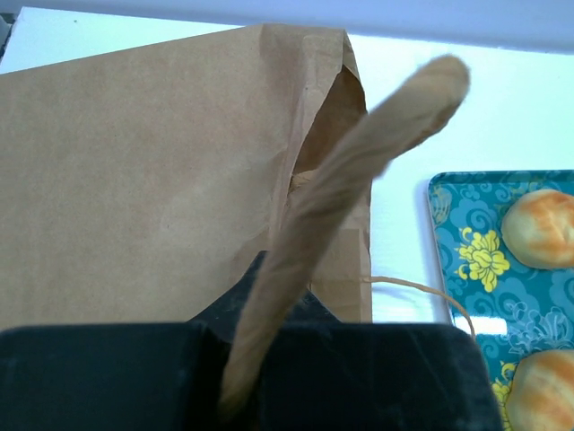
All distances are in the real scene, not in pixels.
How far do you reckon the spot at pixel <526, 407> is from the spot at pixel <299, 365>? Reply in plain English.
The real-world distance between the spot at pixel <526, 407> and the spot at pixel <299, 365> is approximately 341mm.

Which is closer: the spot at pixel <299, 365>, the spot at pixel <507, 346>? Reply in plain English.
Of the spot at pixel <507, 346> and the spot at pixel <299, 365>, the one nearer the lens is the spot at pixel <299, 365>.

Which lies at a shorter distance from the camera: the spot at pixel <85, 362> or the spot at pixel <435, 156>? Reply in plain English.
Of the spot at pixel <85, 362> and the spot at pixel <435, 156>, the one in front from the camera's view is the spot at pixel <85, 362>.

quick q: the spot at pixel <491, 168> under 200mm from the cam?
nope

quick check: the spot at pixel <526, 407> or the spot at pixel <432, 208> closer to cam? Reply in plain English.
For the spot at pixel <526, 407> versus the spot at pixel <432, 208>, closer to the camera is the spot at pixel <526, 407>.

